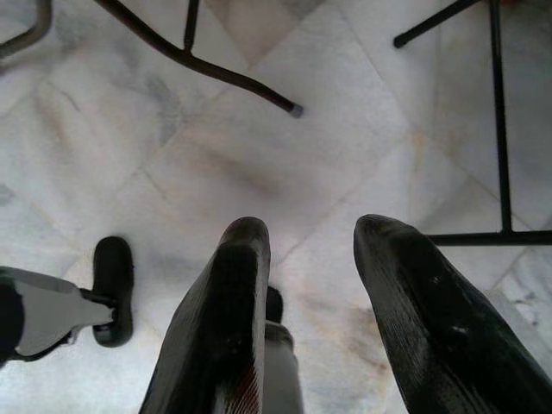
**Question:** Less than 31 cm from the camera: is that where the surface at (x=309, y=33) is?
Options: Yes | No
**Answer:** No

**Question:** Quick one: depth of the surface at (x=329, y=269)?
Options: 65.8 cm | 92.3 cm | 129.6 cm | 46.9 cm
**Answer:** 65.8 cm

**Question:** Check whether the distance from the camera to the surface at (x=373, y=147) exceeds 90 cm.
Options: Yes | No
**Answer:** No

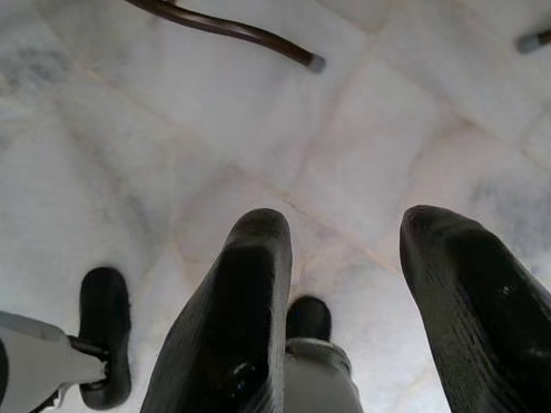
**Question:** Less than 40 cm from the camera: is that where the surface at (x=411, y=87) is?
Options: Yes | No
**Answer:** No

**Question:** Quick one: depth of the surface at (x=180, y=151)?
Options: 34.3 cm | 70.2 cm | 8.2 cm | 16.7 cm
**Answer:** 70.2 cm

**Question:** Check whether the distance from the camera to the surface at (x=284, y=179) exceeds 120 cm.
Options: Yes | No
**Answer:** No

